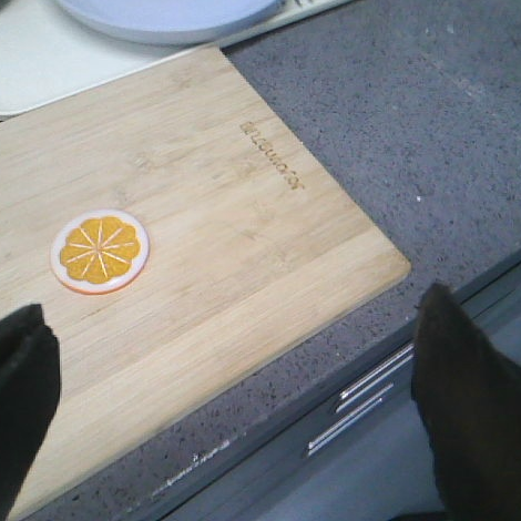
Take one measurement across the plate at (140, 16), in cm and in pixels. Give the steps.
Real size ≈ 15.7 cm
Opposite edges: (74, 17), (267, 17)
Size in the image = 267 - 74 = 193 px
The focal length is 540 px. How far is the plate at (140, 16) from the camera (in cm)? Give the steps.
Distance = focal length * real size / size in the image = 540 * 15.7 / 193 = 43.9 cm
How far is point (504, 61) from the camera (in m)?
0.454
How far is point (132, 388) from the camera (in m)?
0.286
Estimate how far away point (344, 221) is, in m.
0.348
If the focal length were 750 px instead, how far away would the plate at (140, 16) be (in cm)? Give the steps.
Distance = focal length * real size / size in the image = 750 * 15.7 / 193 = 61.0 cm
